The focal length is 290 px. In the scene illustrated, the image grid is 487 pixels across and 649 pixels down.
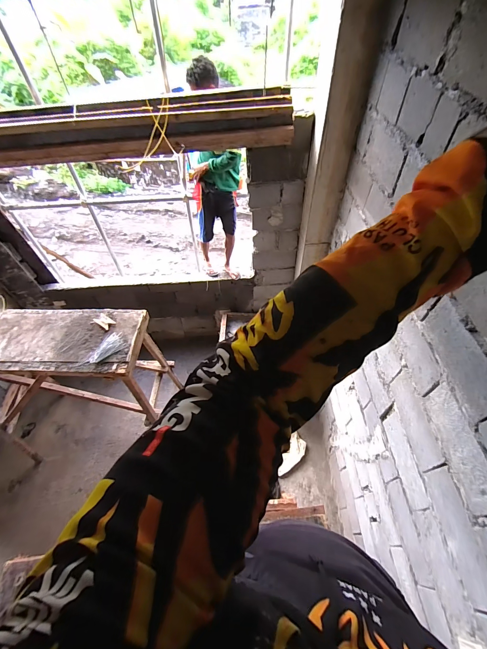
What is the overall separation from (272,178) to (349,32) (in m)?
0.76

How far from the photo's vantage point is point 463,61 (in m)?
0.84

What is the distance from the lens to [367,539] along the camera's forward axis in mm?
1647

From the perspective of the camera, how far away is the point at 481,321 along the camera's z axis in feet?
2.71

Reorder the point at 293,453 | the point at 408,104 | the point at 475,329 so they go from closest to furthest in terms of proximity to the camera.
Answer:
the point at 475,329
the point at 408,104
the point at 293,453

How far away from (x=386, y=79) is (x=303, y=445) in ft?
7.61

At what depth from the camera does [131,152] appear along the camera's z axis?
173.1 centimetres

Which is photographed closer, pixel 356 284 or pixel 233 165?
pixel 356 284

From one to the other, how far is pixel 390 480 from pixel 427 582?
1.201ft

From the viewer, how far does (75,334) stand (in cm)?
158.7

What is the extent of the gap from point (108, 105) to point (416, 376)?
7.122 ft

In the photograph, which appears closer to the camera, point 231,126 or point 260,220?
point 231,126

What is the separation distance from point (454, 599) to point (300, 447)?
54.13 inches

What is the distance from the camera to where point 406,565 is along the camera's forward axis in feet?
4.23

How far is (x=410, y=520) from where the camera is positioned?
1.23 meters

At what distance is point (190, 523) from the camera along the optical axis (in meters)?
0.15

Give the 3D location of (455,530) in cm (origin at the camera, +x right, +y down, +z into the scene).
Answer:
(71.5, 69.4, 97.2)

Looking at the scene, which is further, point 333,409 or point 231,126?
point 333,409

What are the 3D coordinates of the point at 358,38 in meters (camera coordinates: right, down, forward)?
(0.502, -1.246, 1.254)

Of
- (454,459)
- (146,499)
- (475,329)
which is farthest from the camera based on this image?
(454,459)

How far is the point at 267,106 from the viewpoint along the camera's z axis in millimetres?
1566

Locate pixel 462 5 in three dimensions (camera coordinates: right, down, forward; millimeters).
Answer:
(627, -911, 822)

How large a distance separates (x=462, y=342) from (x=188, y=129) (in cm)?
166.9
